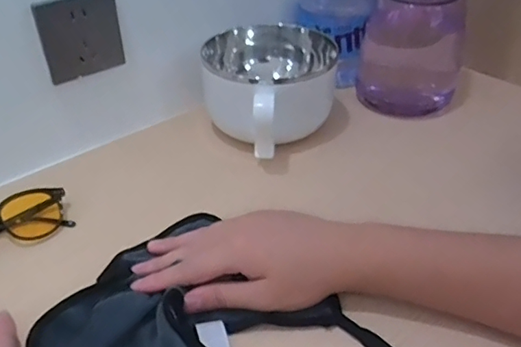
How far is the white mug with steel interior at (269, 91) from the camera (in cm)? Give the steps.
Edge pixels: (201, 85), (335, 85)
True size ≈ 15.3 cm
Apparent size = 335 - 201 = 134 px
Focal length ≈ 500 px
Distance = focal length * true size / apparent size = 500 * 15.3 / 134 = 57.1 cm
